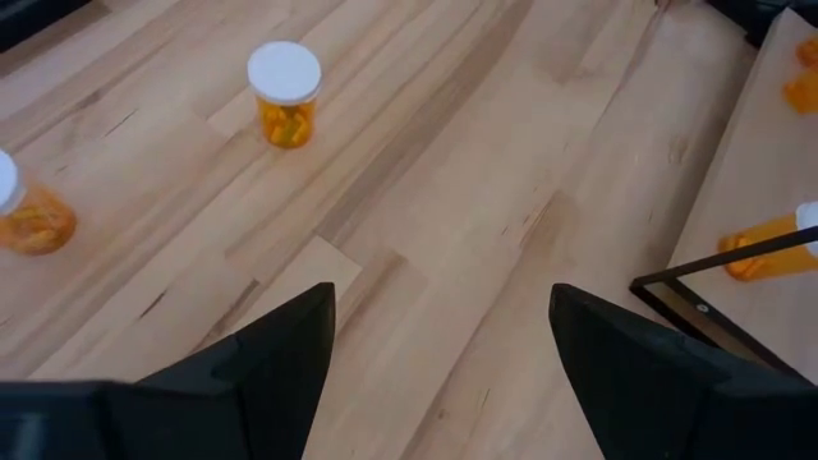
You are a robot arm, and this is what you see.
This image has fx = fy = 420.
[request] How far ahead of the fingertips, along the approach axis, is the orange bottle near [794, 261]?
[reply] 0.169 metres
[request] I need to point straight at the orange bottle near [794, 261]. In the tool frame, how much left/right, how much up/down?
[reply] Right: 0.259 metres, down: 0.061 metres
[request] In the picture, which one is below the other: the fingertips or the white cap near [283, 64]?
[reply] The fingertips
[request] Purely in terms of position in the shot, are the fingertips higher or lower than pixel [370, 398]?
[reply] Higher
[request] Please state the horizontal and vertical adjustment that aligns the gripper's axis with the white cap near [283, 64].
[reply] Left: 0.093 metres, up: 0.067 metres
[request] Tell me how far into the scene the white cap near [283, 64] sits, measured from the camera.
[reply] 0.264 metres
